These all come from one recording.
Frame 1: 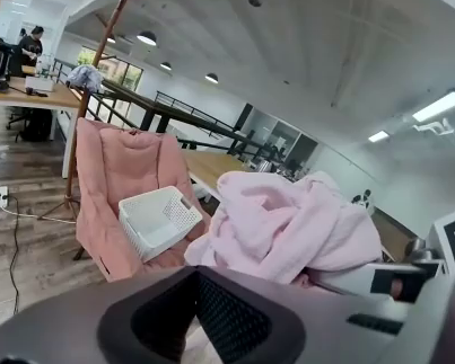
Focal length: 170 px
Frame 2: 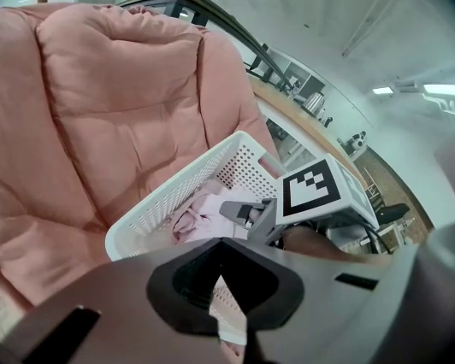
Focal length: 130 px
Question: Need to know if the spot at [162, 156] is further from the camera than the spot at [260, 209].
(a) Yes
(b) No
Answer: (a) Yes

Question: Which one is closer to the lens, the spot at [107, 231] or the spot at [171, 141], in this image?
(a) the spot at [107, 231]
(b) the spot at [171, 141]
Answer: (a) the spot at [107, 231]

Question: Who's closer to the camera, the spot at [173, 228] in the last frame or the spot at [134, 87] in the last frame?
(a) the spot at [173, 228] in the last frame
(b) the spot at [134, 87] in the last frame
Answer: (b) the spot at [134, 87] in the last frame

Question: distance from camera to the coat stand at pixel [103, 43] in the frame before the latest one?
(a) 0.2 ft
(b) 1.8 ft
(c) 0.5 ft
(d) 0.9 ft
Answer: (b) 1.8 ft

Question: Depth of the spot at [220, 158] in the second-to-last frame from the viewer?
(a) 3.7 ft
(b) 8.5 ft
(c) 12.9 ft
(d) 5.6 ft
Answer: (d) 5.6 ft

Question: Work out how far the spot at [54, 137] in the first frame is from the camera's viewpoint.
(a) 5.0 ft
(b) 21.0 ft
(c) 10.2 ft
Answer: (a) 5.0 ft

